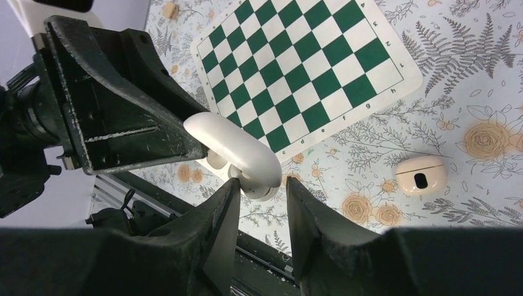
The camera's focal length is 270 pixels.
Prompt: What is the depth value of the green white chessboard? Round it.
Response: 44 cm.

